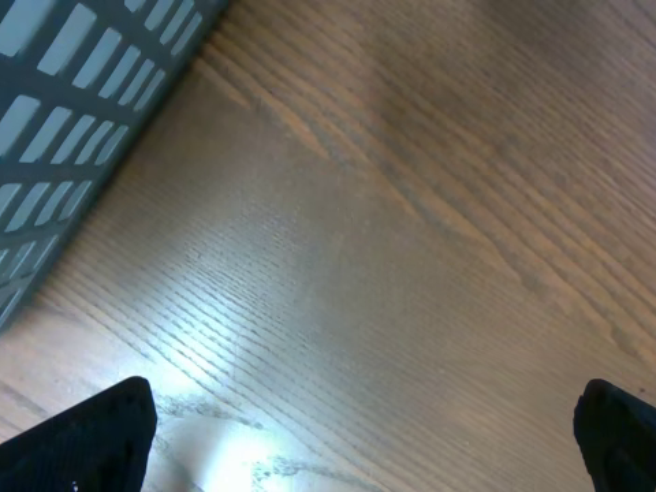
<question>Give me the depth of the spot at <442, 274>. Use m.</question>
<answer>That's 0.307 m.</answer>
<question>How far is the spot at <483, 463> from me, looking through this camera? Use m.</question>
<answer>The spot at <483, 463> sits about 0.320 m away.</answer>
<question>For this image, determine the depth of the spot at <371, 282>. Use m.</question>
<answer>It's about 0.307 m away.</answer>
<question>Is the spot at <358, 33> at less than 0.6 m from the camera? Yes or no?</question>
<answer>yes</answer>
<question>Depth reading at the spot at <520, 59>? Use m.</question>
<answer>Close to 0.293 m.</answer>
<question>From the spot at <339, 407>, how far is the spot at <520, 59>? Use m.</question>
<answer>Just about 0.273 m.</answer>
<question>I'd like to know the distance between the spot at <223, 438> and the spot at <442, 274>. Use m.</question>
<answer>Straight line: 0.192 m.</answer>
